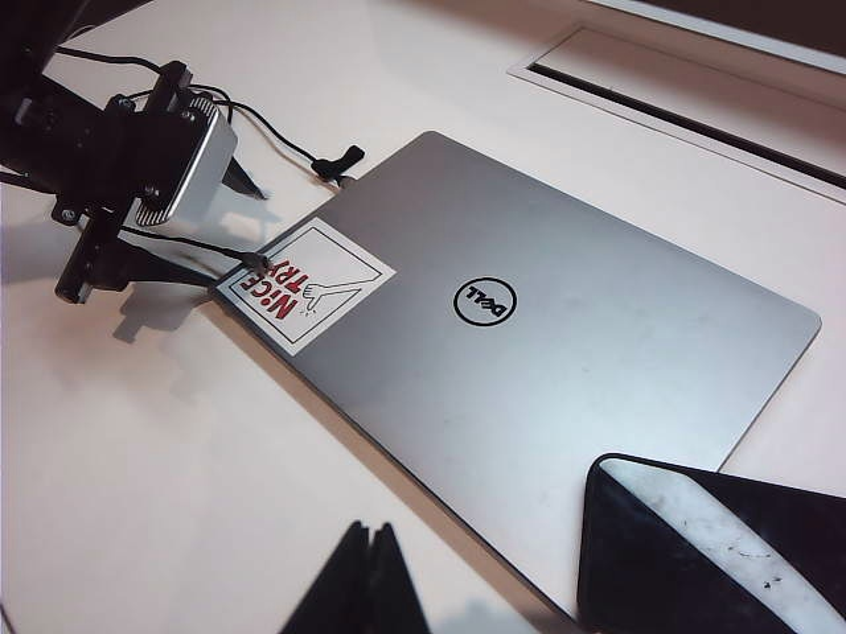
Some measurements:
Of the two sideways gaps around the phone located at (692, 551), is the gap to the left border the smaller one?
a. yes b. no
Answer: b
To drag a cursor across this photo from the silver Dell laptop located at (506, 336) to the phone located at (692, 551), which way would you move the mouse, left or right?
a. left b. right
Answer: b
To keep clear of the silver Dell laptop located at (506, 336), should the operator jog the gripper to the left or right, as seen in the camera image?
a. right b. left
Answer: b
